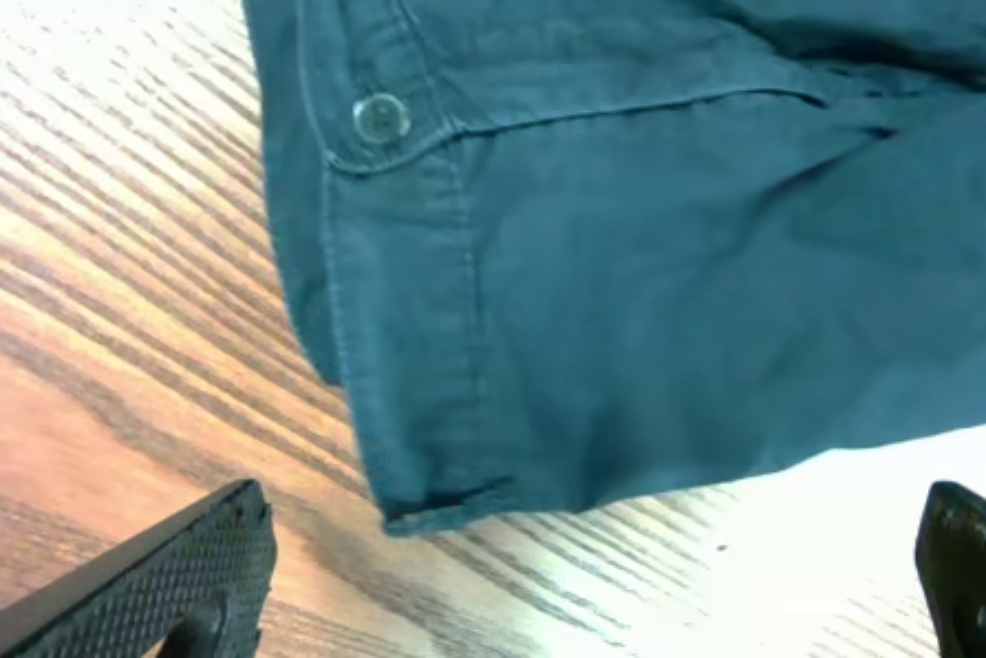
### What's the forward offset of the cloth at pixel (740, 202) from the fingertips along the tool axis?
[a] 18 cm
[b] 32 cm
[a]

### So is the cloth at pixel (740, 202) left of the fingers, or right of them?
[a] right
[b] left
[a]

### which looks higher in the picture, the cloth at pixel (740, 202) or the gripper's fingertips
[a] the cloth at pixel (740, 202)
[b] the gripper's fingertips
[a]

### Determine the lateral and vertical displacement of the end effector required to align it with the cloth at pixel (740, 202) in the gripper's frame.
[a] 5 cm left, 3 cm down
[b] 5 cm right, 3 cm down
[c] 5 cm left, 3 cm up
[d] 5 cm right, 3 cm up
[b]

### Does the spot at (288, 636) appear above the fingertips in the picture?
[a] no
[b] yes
[a]

